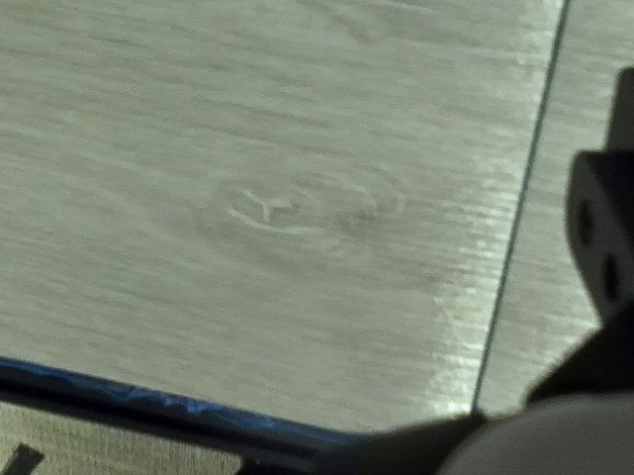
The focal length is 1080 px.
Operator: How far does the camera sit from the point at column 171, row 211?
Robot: Depth: 25.5 cm.
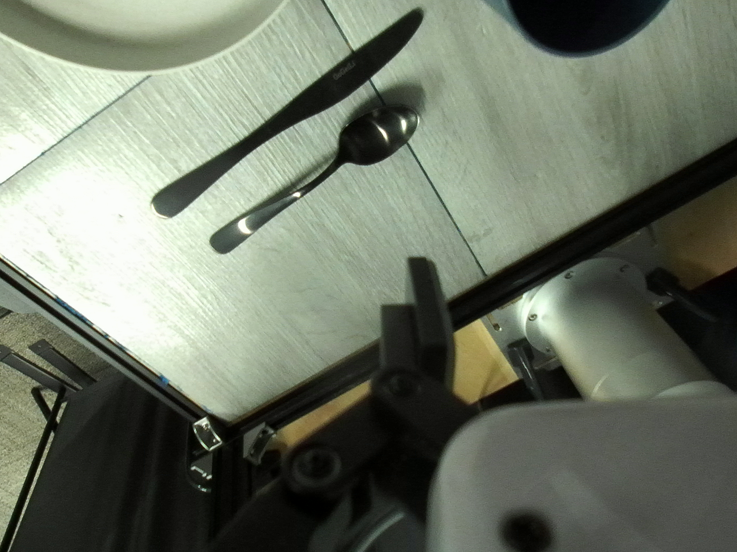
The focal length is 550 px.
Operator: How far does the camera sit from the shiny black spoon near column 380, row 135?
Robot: Depth: 39.9 cm.
